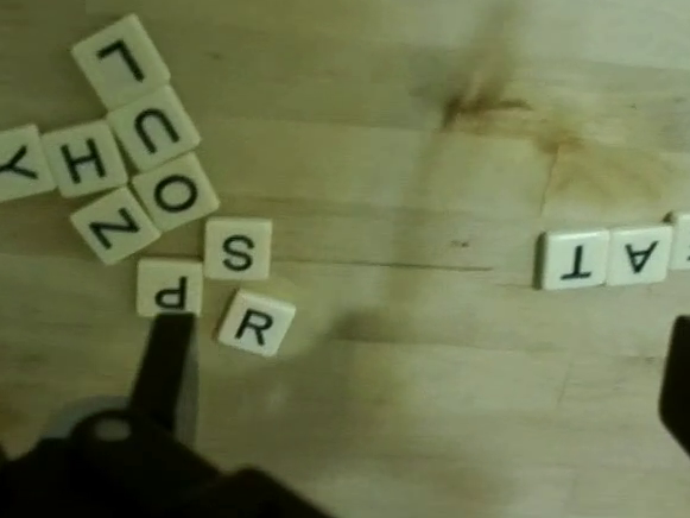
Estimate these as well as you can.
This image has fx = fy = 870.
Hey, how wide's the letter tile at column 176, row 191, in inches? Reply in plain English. For the letter tile at column 176, row 191, the width is 0.8 in.
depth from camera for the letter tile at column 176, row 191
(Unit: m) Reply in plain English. Relative to the camera, the letter tile at column 176, row 191 sits at a depth of 0.236 m.
